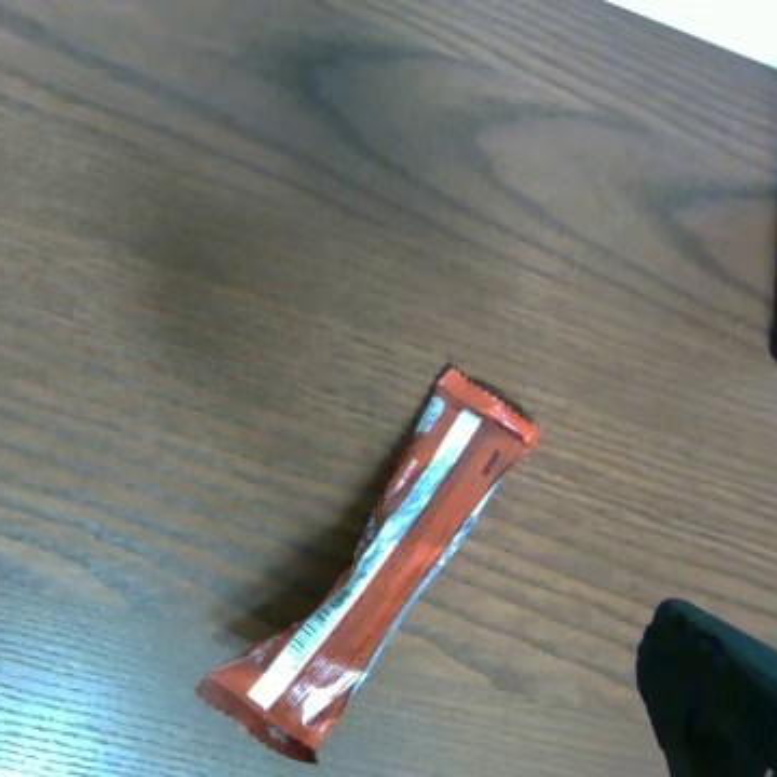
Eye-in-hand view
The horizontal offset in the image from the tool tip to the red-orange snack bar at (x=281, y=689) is 0.3 inches left.
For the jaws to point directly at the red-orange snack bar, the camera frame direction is down.
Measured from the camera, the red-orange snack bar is 10.1 inches away.
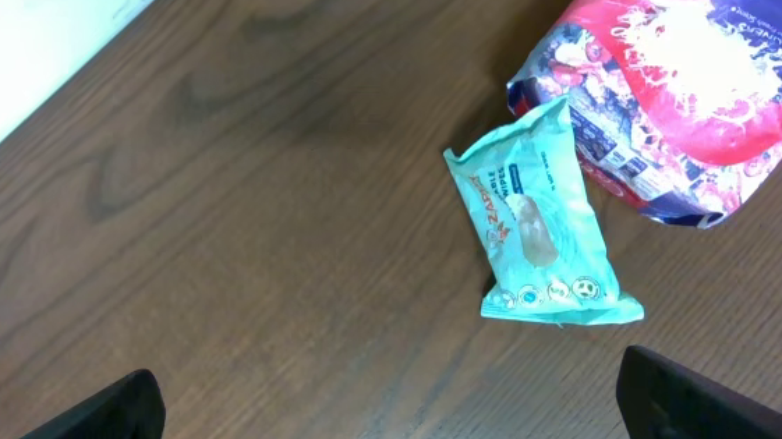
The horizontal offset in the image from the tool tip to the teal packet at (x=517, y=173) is 3.0 inches right.
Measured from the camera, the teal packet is 9.9 inches away.
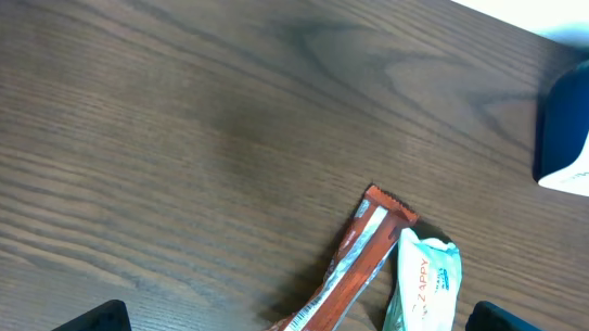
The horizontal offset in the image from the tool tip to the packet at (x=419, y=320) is 3.6 inches right.
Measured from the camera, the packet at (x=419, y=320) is 10.4 inches away.
